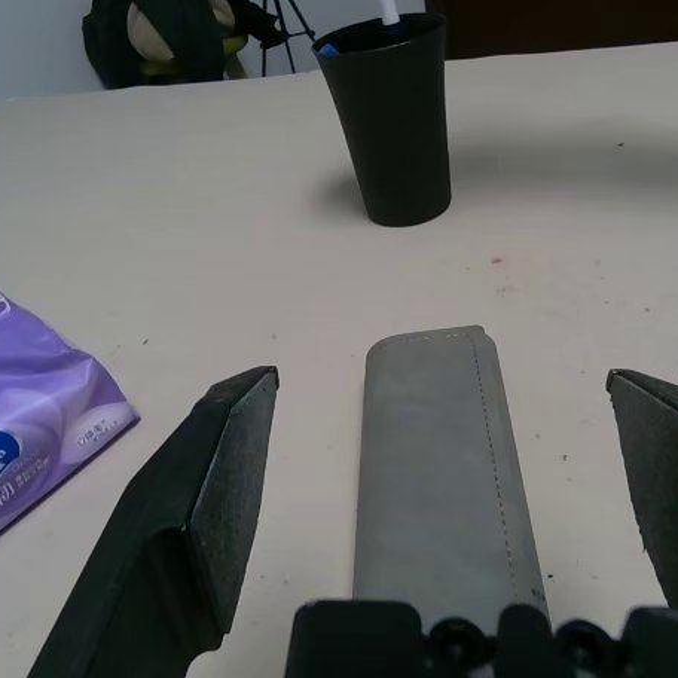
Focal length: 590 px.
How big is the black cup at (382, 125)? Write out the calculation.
Real size ≈ 13.0 cm
Edges: (379, 19), (385, 224)
Size in the image = √((385 − 379)² + (224 − 19)²) = 205 px
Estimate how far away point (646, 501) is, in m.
0.102
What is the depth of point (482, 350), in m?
0.242
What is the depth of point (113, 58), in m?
1.578
